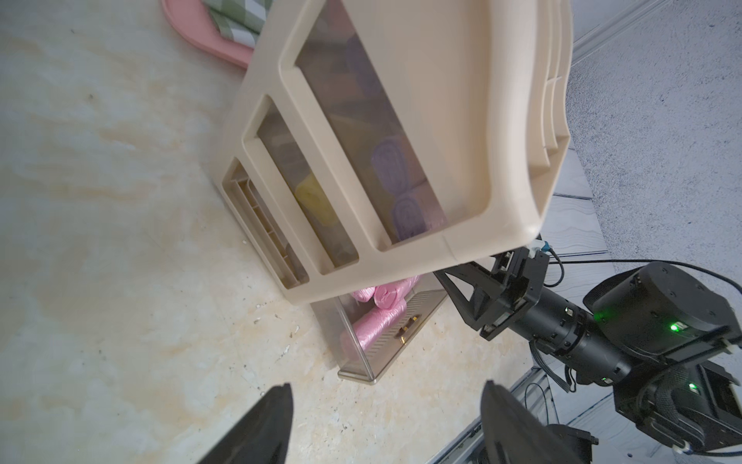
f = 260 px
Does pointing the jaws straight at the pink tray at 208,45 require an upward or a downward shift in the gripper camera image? up
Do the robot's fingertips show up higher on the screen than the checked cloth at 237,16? nope
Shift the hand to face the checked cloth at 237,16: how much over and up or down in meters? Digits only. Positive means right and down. -0.166, -0.175
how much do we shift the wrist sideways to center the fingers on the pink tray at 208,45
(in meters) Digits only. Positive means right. -0.184
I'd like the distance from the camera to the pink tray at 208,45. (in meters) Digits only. 0.280
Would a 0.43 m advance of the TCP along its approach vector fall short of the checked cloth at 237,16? nope
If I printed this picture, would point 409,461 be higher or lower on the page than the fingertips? lower
